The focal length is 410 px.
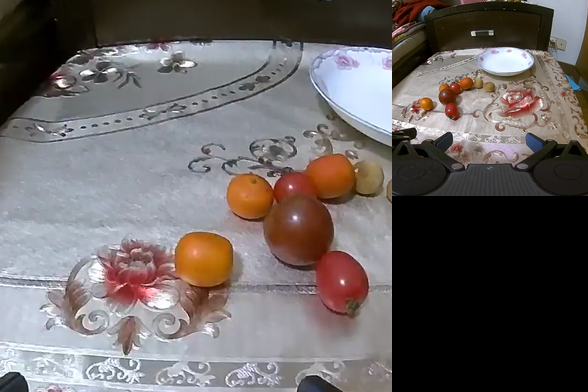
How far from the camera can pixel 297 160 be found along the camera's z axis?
30.8cm

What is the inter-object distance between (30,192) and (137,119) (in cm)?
11.6

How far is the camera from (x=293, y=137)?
330 mm

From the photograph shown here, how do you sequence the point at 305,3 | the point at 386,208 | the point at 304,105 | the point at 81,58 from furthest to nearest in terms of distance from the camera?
the point at 81,58 > the point at 305,3 > the point at 304,105 > the point at 386,208

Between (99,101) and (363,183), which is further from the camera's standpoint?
(99,101)

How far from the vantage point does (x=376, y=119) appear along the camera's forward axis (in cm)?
33.7

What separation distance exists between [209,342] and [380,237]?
13.5cm

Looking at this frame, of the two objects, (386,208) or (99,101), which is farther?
(99,101)

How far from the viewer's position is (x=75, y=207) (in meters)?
0.270

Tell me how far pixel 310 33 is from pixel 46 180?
32.9 cm

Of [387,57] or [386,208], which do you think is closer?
[386,208]

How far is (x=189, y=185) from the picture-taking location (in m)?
0.287

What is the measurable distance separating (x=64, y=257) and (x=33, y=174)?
90 mm

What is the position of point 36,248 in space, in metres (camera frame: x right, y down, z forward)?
(-0.100, 0.031, 0.243)

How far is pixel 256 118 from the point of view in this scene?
0.350 m

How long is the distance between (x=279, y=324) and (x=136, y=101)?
0.820 ft

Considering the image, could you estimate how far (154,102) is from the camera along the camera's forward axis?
0.372 m

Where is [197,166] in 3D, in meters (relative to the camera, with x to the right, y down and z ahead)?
(0.001, -0.022, 0.302)

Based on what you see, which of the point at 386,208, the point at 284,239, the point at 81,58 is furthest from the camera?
the point at 81,58

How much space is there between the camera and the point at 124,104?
37.2 centimetres

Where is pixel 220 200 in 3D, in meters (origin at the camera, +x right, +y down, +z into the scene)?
(0.016, 0.003, 0.276)

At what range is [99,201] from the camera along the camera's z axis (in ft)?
0.904

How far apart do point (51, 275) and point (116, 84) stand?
237mm
